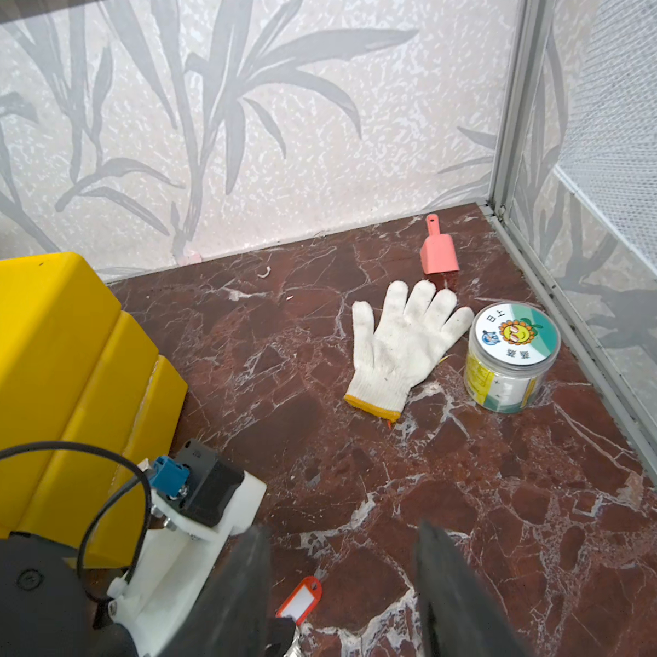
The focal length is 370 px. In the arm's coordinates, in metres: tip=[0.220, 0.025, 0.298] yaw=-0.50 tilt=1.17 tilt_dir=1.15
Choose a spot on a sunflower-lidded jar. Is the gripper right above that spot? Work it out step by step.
Sunflower-lidded jar: pixel (511, 357)
Going straight down, the gripper lands at: (402, 628)
Gap right in the image ≈ 0.129 m
Gap up in the image ≈ 0.194 m
Image right, in the arm's axes = (cos(yaw), sin(yaw)) = (cos(-0.50), sin(-0.50)) = (0.878, -0.479)
Image up, in the arm's axes = (-sin(yaw), cos(yaw)) = (0.479, 0.878)
Move = gap right · image right + gap up · image up = 0.129 · (0.878, -0.479) + 0.194 · (0.479, 0.878) = (0.206, 0.109) m
Goal = tip + move = (0.220, 0.025) + (0.206, 0.109) = (0.426, 0.134) m
Distance to move = √(0.206² + 0.109²) = 0.233 m
Lined up (within 0.02 m)? 0.233 ≥ 0.02, so no
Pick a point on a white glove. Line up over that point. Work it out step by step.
White glove: pixel (401, 348)
Going straight down, the gripper lands at: (402, 628)
Gap right in the image ≈ 0.025 m
Gap up in the image ≈ 0.275 m
Image right, in the arm's axes = (cos(yaw), sin(yaw)) = (cos(-0.50), sin(-0.50)) = (0.878, -0.479)
Image up, in the arm's axes = (-sin(yaw), cos(yaw)) = (0.479, 0.878)
Move = gap right · image right + gap up · image up = 0.025 · (0.878, -0.479) + 0.275 · (0.479, 0.878) = (0.154, 0.229) m
Goal = tip + move = (0.220, 0.025) + (0.154, 0.229) = (0.374, 0.254) m
Distance to move = √(0.154² + 0.229²) = 0.276 m
Lined up before the move (within 0.02 m)? 0.276 ≥ 0.02, so no
